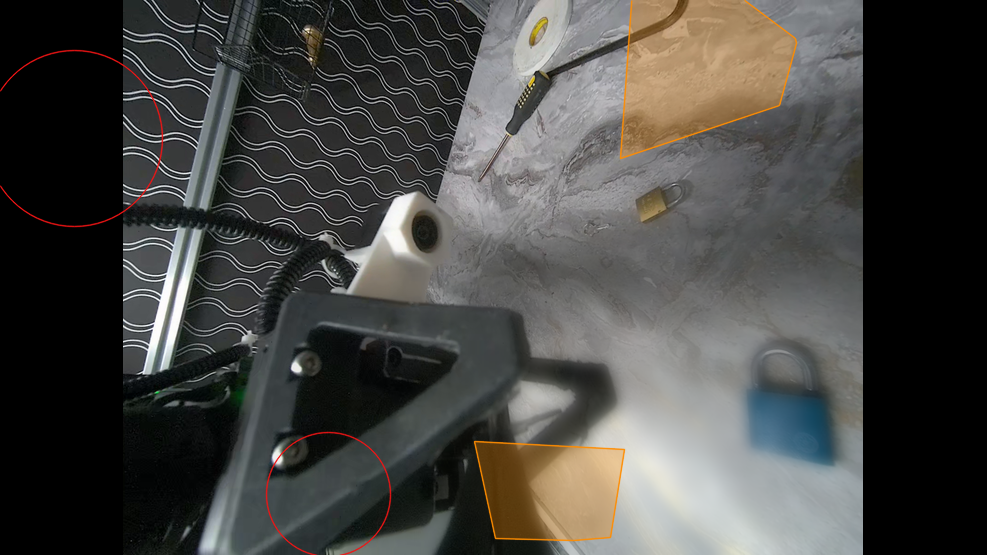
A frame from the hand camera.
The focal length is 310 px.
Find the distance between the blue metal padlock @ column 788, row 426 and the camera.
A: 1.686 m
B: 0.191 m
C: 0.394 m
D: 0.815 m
B
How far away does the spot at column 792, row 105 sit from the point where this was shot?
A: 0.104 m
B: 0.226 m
B
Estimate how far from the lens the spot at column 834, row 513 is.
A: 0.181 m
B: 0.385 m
A
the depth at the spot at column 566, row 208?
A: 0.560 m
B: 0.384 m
B
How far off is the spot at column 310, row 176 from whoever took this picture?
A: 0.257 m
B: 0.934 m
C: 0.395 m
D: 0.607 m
D
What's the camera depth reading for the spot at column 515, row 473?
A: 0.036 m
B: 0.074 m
B
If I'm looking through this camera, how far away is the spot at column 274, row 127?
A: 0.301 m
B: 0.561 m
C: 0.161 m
B
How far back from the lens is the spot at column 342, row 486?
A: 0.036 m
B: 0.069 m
B
